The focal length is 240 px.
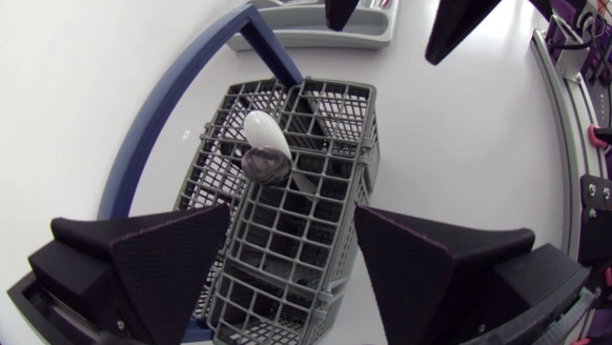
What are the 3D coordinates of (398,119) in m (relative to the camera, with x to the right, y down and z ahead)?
(0.118, -0.066, 0.283)

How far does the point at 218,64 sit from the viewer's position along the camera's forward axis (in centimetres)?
46.7

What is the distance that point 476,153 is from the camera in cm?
23.3

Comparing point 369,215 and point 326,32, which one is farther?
point 326,32

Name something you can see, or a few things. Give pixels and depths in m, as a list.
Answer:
- darker bowl [265,164]: 0.140 m

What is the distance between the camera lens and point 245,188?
0.17 m

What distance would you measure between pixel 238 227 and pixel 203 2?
815 mm

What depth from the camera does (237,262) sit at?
151 mm

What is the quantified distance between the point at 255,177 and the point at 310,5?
1.263 ft

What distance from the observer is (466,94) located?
0.26 metres

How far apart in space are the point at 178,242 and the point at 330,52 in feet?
1.27

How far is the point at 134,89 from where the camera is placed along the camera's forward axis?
1.641 feet

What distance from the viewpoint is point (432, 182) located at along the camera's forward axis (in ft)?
0.80

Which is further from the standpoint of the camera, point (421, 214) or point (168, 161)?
point (168, 161)

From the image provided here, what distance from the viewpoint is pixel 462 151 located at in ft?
0.79

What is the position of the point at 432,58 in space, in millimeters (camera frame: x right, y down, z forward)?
(56, -48, 84)

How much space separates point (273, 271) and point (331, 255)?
4.1 cm

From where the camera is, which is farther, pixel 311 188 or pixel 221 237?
pixel 311 188
